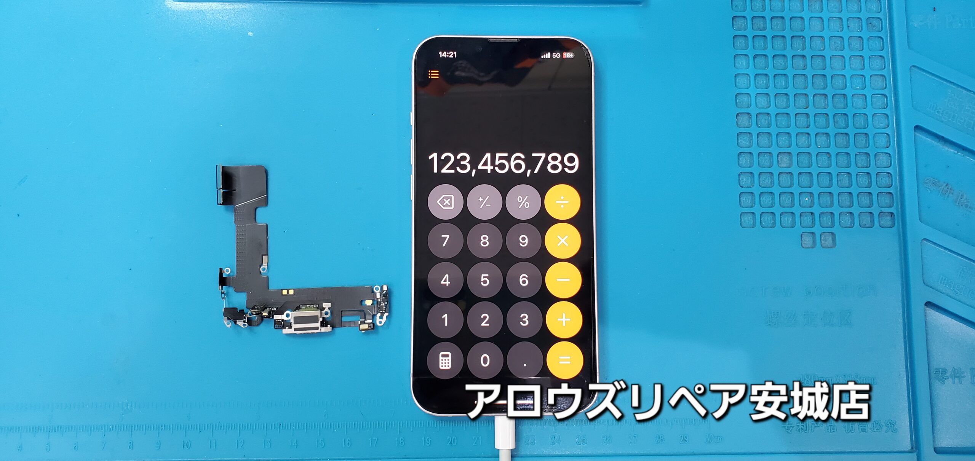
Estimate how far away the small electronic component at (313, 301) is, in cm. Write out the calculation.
Endpoints: (218, 286), (387, 287)
Actual size: about 6.5 cm
Apparent size = sqrt((387 - 218)^2 + (287 - 286)^2) = 169 px
Focal length: about 650 px
Depth = focal length * actual size / apparent size = 650 * 6.5 / 169 = 25.0 cm
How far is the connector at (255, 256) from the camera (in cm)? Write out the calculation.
Endpoints: (218, 285), (387, 285)
Actual size: about 6.5 cm
Apparent size = 387 - 218 = 169 px
Depth = focal length * actual size / apparent size = 650 * 6.5 / 169 = 25.0 cm
